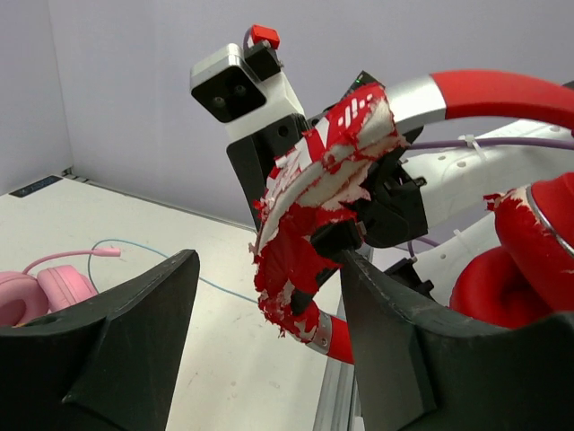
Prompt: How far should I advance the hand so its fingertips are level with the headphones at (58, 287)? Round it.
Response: approximately 11 centimeters

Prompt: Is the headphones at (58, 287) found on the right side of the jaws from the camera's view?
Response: no

